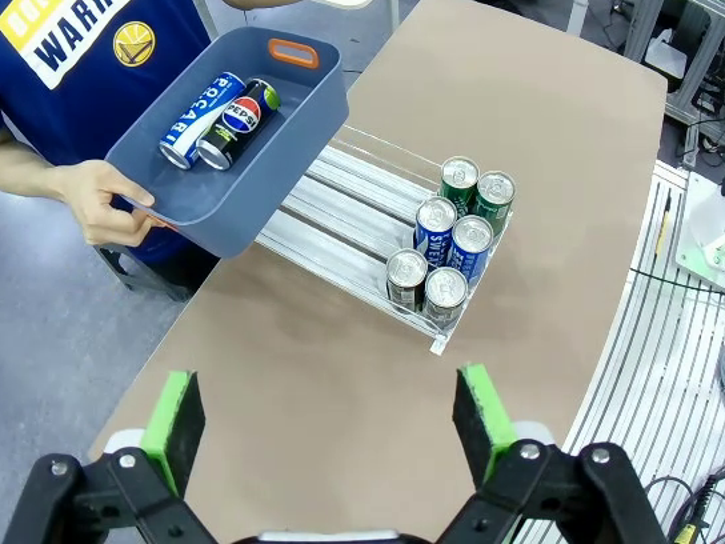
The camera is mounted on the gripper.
Query: The blue can near [177, 144] is how far from the camera?
Result: 55.7 centimetres
Query: What's the grasp width for the black can near [243, 118]?
Result: 4.8 centimetres
Query: What is the true length of the black can near [243, 118], not its size in pixels?
Result: 12.4 centimetres
Query: Range to the blue-and-white can near [471, 234]?
Result: 57.6 centimetres
Query: So how far away from us is the black can near [243, 118] in this picture?
Result: 55.7 centimetres
